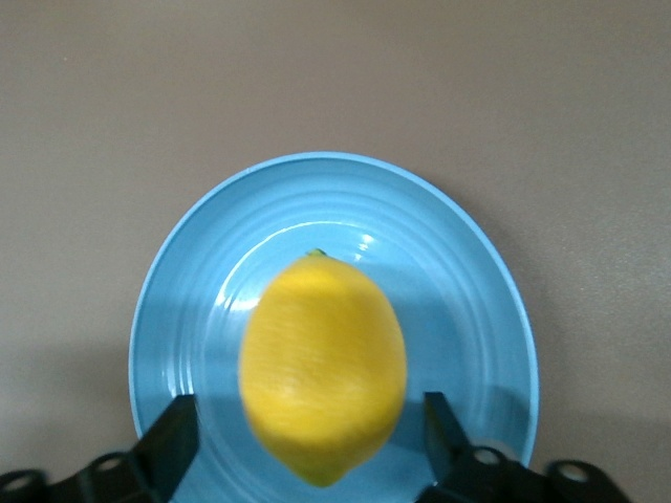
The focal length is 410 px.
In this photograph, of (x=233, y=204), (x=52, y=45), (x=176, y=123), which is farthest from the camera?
(x=52, y=45)

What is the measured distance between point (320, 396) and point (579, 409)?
0.109 metres

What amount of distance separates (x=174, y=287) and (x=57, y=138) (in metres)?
0.171

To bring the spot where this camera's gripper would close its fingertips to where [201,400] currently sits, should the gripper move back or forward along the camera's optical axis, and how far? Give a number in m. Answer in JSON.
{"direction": "forward", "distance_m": 0.042}

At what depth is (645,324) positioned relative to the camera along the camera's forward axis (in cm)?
15.8

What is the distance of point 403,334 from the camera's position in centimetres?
18.0

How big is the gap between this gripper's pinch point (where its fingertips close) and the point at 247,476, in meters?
0.065

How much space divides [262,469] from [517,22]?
24.3 cm

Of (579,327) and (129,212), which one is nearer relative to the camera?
(579,327)

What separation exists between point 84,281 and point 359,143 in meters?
0.200

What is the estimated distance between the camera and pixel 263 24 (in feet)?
0.771

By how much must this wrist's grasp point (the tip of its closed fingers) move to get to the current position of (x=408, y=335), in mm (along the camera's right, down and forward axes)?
(42, -23, 15)

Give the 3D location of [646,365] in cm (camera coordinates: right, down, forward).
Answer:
(12.0, 4.4, 15.6)

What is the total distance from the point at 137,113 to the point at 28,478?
0.742 feet

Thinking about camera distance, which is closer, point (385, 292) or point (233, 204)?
point (385, 292)

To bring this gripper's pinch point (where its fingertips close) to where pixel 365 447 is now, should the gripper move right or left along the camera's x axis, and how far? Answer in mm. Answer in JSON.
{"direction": "right", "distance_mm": 20}

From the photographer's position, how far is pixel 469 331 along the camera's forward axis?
16.6cm

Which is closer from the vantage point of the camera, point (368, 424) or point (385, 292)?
point (368, 424)

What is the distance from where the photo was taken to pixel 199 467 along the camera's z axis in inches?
7.65

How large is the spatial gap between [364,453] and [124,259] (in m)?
0.195

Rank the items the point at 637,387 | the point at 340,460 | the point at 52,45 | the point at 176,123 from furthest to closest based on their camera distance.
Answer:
1. the point at 52,45
2. the point at 176,123
3. the point at 637,387
4. the point at 340,460

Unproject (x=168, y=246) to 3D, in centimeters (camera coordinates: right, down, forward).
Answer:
(-8.9, -0.3, 21.1)

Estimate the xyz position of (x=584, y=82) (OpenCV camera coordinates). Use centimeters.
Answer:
(10.7, -7.4, 17.4)

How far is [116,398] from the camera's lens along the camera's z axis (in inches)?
9.62

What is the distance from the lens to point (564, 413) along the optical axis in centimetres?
16.4

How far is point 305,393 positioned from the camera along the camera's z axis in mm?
134

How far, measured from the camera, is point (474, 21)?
7.60 inches
